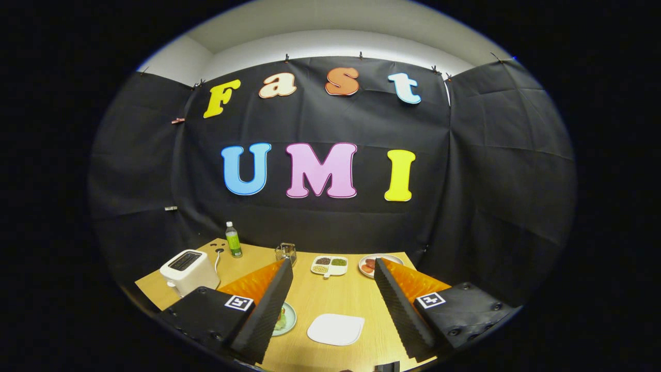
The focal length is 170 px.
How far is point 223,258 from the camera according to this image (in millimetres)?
673

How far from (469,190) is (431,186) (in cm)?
24.2

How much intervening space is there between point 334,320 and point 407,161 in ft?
2.88

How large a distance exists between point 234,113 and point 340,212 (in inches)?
38.07

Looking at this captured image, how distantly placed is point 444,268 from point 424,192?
0.58 meters

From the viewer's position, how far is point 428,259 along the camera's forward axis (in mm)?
906

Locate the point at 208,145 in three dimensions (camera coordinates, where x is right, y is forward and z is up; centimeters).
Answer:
(-83.0, 84.6, 35.8)

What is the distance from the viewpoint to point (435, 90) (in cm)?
81.0

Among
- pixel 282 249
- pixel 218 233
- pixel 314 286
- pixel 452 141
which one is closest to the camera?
pixel 314 286

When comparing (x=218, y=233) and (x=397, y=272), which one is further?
(x=218, y=233)

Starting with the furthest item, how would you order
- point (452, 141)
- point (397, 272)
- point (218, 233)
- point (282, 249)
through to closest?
point (218, 233)
point (452, 141)
point (282, 249)
point (397, 272)

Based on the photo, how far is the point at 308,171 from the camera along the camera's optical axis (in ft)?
2.75

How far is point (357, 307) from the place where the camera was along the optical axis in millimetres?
418

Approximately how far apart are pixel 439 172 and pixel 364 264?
71.7 cm

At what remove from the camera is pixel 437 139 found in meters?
0.84

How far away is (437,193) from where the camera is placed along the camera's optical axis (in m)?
0.87

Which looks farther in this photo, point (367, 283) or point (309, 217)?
point (309, 217)

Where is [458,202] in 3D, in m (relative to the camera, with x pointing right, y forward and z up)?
(0.727, 0.802, -0.063)

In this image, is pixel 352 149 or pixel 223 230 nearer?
pixel 352 149

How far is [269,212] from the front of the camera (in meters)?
0.87

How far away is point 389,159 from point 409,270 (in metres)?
0.81

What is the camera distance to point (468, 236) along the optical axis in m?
0.71

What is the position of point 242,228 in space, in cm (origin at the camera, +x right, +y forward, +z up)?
(-55.5, 89.0, -24.6)
